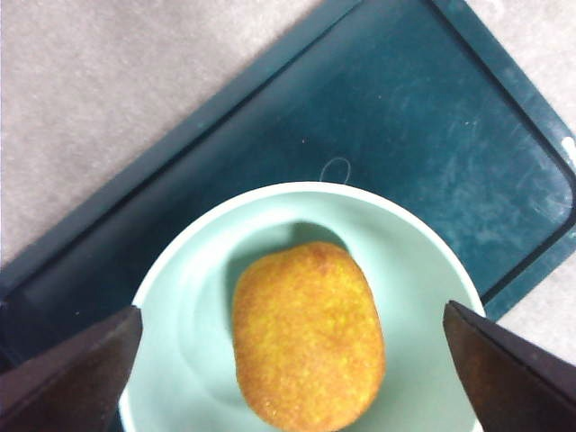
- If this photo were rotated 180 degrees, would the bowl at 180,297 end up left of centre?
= no
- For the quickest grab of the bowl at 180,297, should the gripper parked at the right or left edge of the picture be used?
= left
